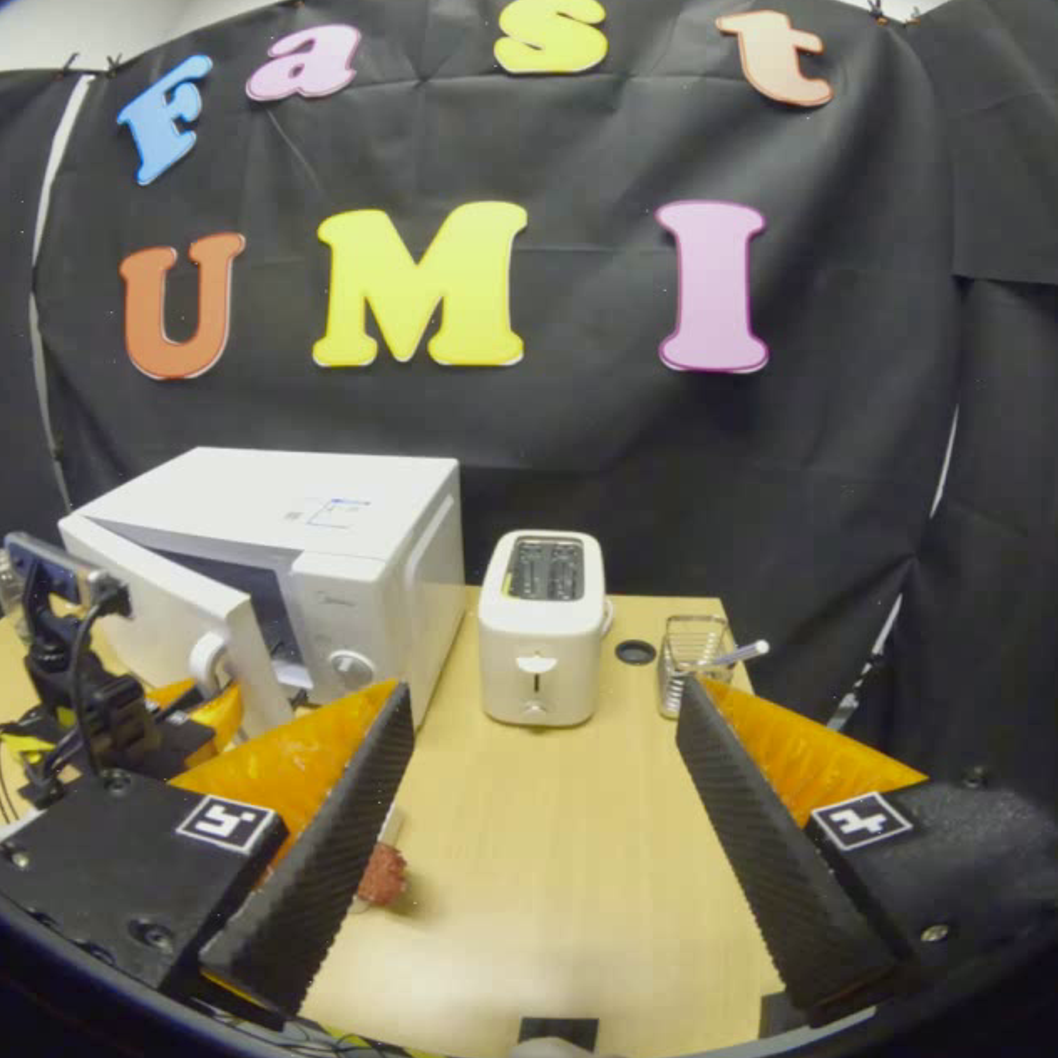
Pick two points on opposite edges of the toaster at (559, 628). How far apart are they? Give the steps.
Actual span ≈ 12.1 cm
Opposite edges: (479, 628), (606, 628)
Span in the image = 606 − 479 = 127 px
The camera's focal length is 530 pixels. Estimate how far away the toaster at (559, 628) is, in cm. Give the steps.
Distance from the camera = focal length × actual span ÷ span in the image = 530 × 12.1 ÷ 127 = 50.5 cm
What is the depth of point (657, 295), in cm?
73.5
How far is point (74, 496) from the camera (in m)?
0.945
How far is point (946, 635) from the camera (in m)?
0.618
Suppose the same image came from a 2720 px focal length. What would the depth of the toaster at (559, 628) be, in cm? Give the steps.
Distance from the camera = focal length × actual span ÷ span in the image = 2720 × 12.1 ÷ 127 = 259.1 cm
